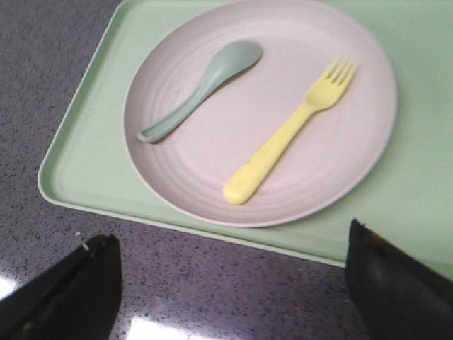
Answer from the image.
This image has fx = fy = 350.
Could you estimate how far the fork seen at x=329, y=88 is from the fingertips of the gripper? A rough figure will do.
I'd put it at 0.22 meters.
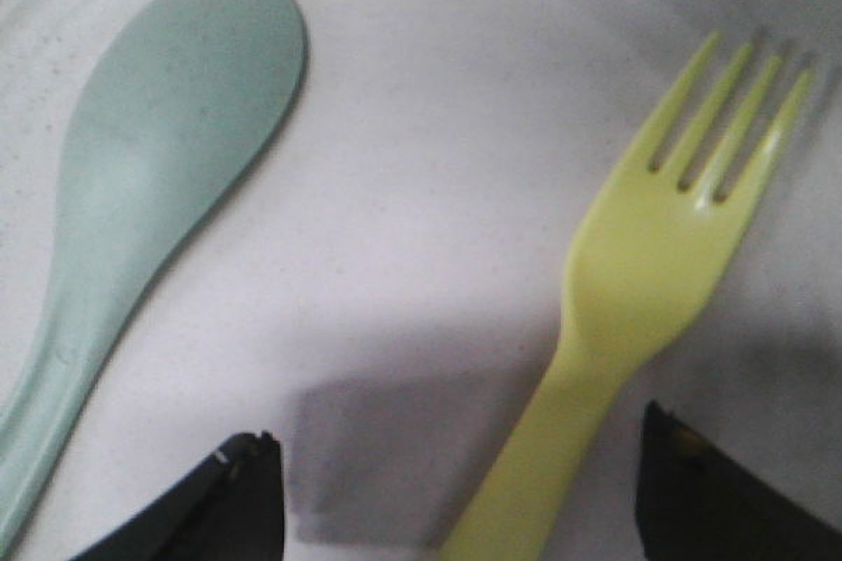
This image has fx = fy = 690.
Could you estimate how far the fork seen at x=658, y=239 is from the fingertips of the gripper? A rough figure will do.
I'd put it at 0.05 meters.
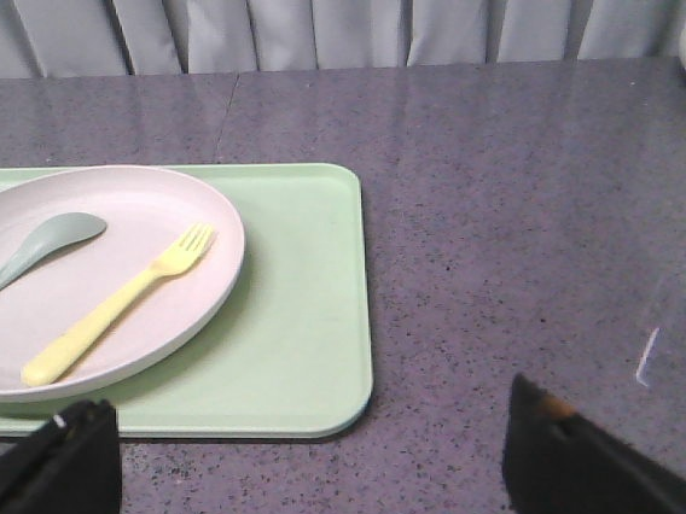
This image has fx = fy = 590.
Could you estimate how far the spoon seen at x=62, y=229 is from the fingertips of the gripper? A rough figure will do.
I'd put it at 0.36 meters.
